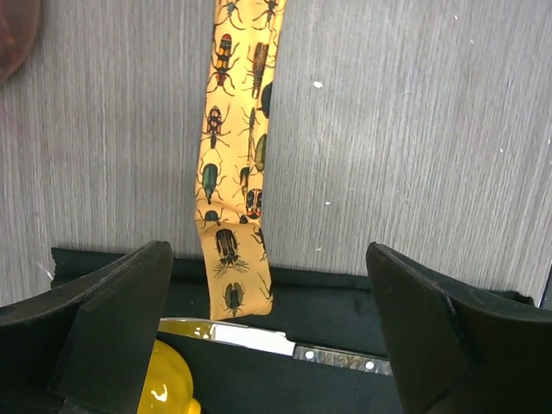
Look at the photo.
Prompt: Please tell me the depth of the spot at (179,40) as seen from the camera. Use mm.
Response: About 218 millimetres.

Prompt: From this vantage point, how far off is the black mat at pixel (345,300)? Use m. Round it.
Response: About 0.24 metres.

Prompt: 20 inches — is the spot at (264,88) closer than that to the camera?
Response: Yes.

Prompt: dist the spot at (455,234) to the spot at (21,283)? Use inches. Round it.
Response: About 13 inches.

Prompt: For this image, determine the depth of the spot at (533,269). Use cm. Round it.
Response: About 25 centimetres.

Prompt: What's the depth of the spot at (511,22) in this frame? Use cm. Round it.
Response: About 22 centimetres.

